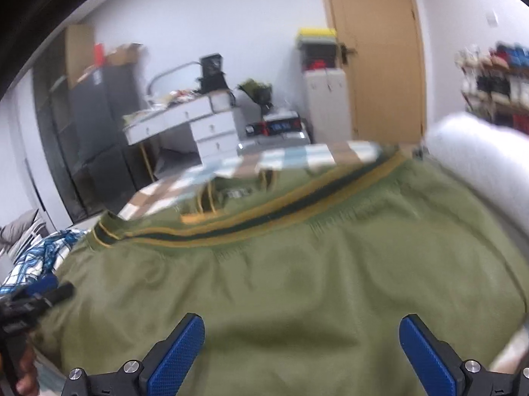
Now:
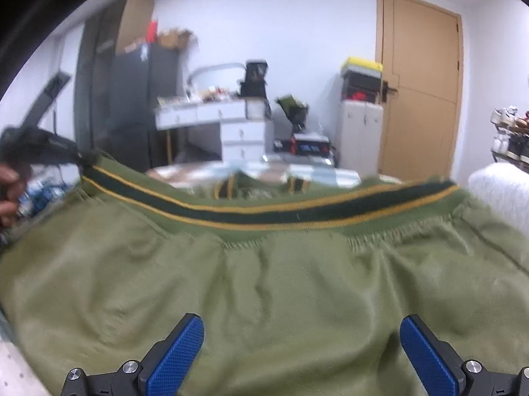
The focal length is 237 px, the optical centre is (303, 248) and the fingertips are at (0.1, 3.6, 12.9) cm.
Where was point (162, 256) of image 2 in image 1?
[170, 278]
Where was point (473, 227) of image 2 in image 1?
[419, 192]
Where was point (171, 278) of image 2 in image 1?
[180, 293]
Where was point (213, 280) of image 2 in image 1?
[212, 286]
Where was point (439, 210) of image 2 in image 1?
[387, 183]
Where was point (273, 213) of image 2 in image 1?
[248, 220]
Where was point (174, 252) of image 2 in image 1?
[179, 272]
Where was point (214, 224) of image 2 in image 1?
[205, 241]
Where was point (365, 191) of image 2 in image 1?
[321, 180]
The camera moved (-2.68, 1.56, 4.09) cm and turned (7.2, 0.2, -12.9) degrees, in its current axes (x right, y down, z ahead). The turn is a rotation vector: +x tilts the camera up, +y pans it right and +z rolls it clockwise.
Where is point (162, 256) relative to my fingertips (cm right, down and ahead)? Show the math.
Same point in image 1: (170, 278)
Lens distortion: too large to triangulate
Depth ≈ 15.5 cm
Right of the camera ≈ -10.7 cm
Down from the camera ≈ 0.6 cm
Offset = (right, down, depth) - fingertips = (-10.7, 0.6, 15.5) - (0.1, 3.6, 12.9) = (-10.8, -3.0, 2.6) cm
If I closed now, would that point be between the fingertips? no
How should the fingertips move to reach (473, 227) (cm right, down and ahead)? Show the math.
Same point in image 1: (419, 192)
Lens distortion: too large to triangulate
Depth ≈ 15.4 cm
Right of the camera ≈ 13.6 cm
Down from the camera ≈ -1.7 cm
Offset = (right, down, depth) - fingertips = (13.6, -1.7, 15.4) - (0.1, 3.6, 12.9) = (13.5, -5.3, 2.5) cm
If I closed now, would that point be between the fingertips? no
